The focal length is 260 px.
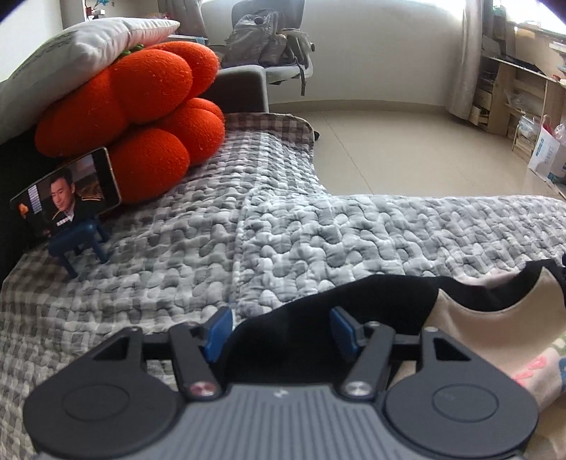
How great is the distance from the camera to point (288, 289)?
200 mm

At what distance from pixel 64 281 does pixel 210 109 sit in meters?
0.375

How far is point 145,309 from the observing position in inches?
8.55

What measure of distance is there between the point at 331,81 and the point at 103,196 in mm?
2038

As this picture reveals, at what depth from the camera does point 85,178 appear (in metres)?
0.239

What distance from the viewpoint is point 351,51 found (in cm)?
155.3

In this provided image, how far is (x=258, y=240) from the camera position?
243 millimetres

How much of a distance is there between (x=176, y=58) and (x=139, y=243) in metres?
0.275

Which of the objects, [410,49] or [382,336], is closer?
[382,336]

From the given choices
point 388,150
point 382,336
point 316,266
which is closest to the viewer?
point 382,336

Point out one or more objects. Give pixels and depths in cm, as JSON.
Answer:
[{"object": "grey quilt", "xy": [283, 226], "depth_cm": 25.1}, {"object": "shirt", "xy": [495, 329], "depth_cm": 13.2}]

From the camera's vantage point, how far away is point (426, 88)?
66.81 inches

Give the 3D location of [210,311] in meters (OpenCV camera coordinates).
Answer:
(-0.058, 0.051, 0.210)

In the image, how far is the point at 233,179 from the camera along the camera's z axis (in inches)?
14.51

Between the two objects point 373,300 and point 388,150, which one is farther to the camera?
point 388,150

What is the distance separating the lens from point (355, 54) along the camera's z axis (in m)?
1.569

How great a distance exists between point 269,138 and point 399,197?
1.114 feet

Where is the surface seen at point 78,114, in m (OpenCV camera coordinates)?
(-0.274, -0.183, 0.244)
